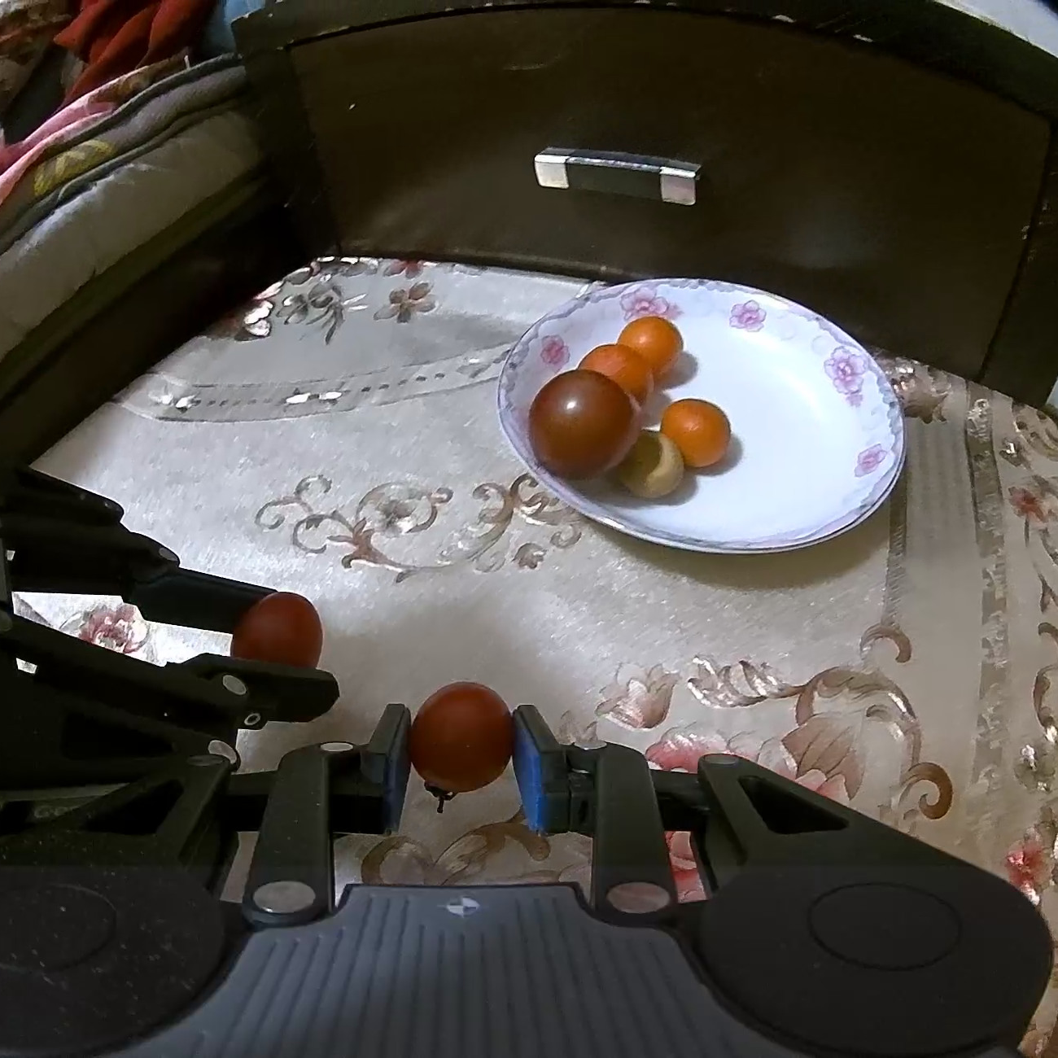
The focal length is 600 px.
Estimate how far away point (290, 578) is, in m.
0.252
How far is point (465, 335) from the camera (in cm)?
33.1
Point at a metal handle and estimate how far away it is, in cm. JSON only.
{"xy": [617, 176], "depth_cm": 25.6}
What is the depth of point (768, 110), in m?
0.197
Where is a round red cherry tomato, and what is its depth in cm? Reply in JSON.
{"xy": [464, 747], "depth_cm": 12.9}
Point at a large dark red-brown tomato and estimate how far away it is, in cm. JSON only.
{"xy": [582, 424], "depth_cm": 19.9}
